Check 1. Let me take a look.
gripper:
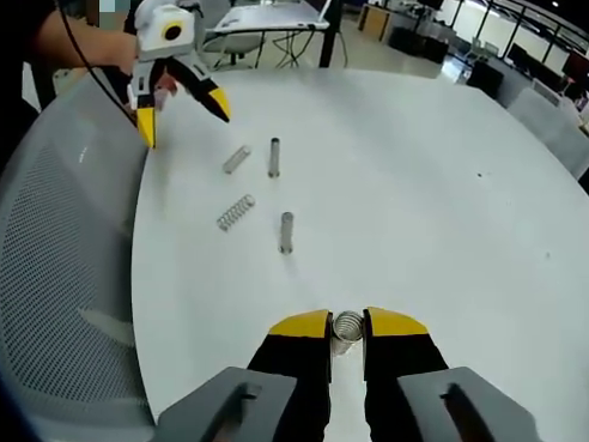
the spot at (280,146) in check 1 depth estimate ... 0.392 metres
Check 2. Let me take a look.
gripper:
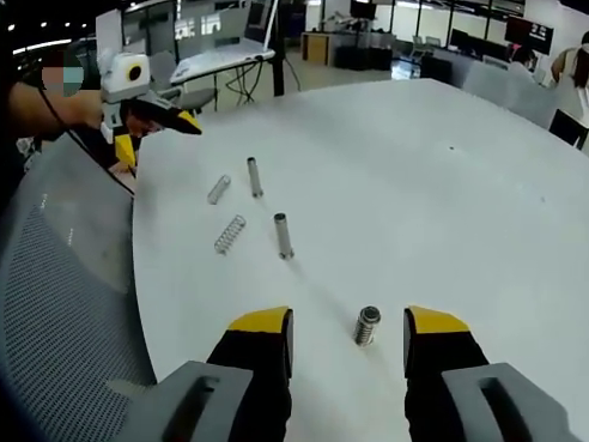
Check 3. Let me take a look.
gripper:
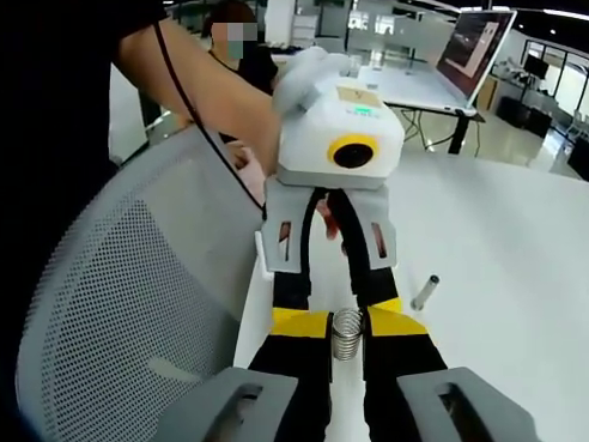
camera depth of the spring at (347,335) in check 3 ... 0.112 metres
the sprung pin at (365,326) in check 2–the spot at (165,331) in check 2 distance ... 0.194 metres
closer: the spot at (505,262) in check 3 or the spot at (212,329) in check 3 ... The spot at (212,329) in check 3
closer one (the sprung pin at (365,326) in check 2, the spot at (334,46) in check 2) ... The sprung pin at (365,326) in check 2
